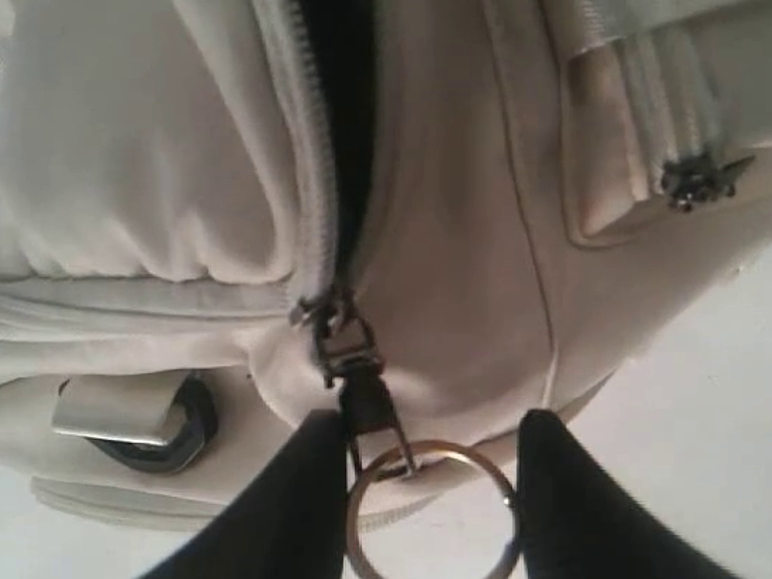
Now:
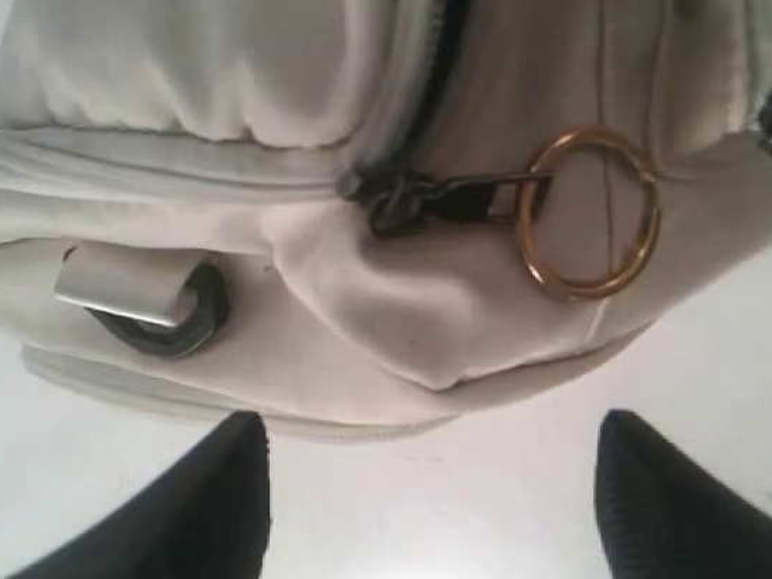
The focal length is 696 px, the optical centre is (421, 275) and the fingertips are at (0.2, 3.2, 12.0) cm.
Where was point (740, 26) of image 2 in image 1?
[626, 109]
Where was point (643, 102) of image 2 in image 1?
[557, 183]
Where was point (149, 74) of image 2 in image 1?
[113, 230]
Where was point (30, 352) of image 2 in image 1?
[38, 483]
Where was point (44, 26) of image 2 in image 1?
[15, 192]
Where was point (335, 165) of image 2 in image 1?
[281, 299]
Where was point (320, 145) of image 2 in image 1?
[266, 281]
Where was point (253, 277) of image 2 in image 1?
[237, 385]
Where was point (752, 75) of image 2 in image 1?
[645, 151]
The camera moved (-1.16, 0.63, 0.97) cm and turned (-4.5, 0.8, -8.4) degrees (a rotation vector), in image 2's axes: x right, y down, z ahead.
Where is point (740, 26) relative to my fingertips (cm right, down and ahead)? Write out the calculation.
Match in image 1: (626, 109)
Lens distortion: small
Without the rotation = (626, 109) rotated by (4.5, -0.8, 8.4) degrees = (646, 83)
Disparity in x = 646 - 740 = -94 px
Pixels from centre = 646 - 421 = 225 px
Depth = (focal length · move right - pixels from centre · move ahead) / disparity = (696 · (-1.16) - 225 · 0.97) / (-94) = (-807.36 - 218.25) / (-94) = -1025.61 / (-94) = 10.9 cm
Right of the camera = (x - centre x) · depth / focal length = (740 - 421) · 10.9 / 696 = 5.0 cm
Down from the camera = (y - centre y) · depth / focal length = (26 - 275) · 10.9 / 696 = -3.9 cm
Offset = (right, down, depth) - fingertips = (5.0, -3.9, 10.9) - (0.2, 3.2, 12.0) = (4.8, -7.1, -1.1) cm
Between the fingers? no
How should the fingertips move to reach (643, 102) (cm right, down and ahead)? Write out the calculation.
Match in image 1: (557, 183)
Lens distortion: small
Without the rotation = (557, 183) rotated by (4.5, -0.8, 8.4) degrees = (565, 148)
Disparity in x = 565 - 643 = -78 px
Pixels from centre = 565 - 421 = 144 px
Depth = (focal length · move right - pixels from centre · move ahead) / disparity = (696 · (-1.16) - 144 · 0.97) / (-78) = (-807.36 - 139.68) / (-78) = -947.04 / (-78) = 12.1 cm
Right of the camera = (x - centre x) · depth / focal length = (643 - 421) · 12.1 / 696 = 3.9 cm
Down from the camera = (y - centre y) · depth / focal length = (102 - 275) · 12.1 / 696 = -3.0 cm
Offset = (right, down, depth) - fingertips = (3.9, -3.0, 12.1) - (0.2, 3.2, 12.0) = (3.7, -6.2, 0.1) cm
Between the fingers? no
